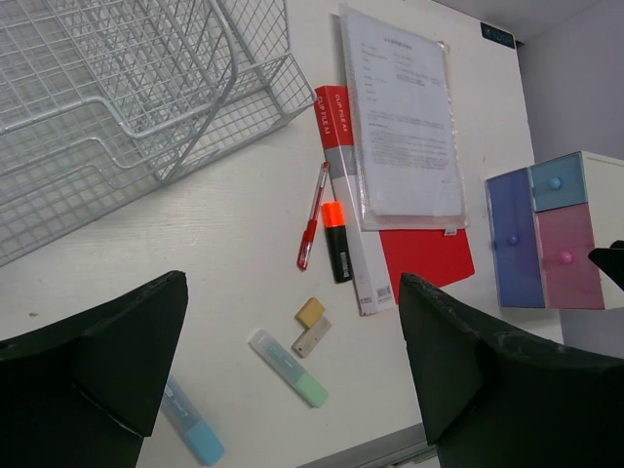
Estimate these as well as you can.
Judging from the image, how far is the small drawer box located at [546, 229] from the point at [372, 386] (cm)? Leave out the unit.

36.4

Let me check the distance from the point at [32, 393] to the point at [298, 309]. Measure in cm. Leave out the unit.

41.1

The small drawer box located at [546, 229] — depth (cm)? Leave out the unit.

59.0

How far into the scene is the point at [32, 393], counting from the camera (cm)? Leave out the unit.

6.8

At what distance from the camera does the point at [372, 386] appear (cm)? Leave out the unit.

51.0

